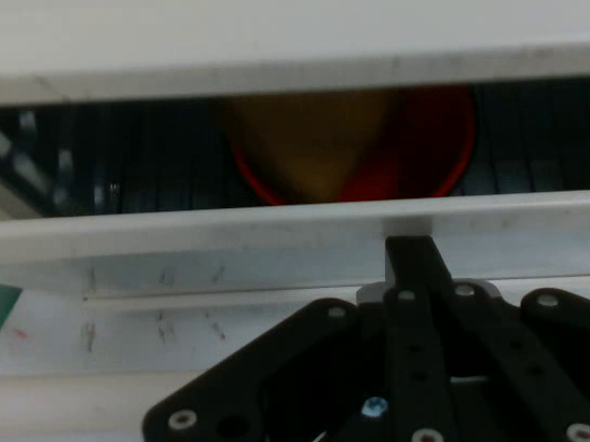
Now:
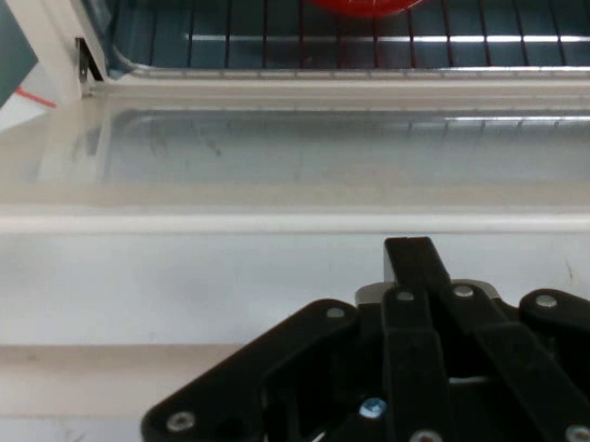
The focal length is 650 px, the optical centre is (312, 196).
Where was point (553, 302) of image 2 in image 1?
on the gripper
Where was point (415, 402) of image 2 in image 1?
on the gripper
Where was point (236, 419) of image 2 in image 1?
on the gripper
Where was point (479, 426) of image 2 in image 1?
on the gripper
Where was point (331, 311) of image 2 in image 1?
on the gripper
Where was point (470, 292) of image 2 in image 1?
on the gripper
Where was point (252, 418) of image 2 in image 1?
on the gripper
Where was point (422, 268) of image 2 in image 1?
on the gripper
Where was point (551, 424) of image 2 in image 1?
on the gripper
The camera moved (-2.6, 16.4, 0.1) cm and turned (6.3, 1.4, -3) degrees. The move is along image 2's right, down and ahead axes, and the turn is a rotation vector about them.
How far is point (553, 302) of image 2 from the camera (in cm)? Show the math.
Same point in image 1: it moves with the camera, so can't triangulate
Depth: about 14.3 cm
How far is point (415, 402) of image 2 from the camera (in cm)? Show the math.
Same point in image 1: it moves with the camera, so can't triangulate
Depth: about 10.4 cm
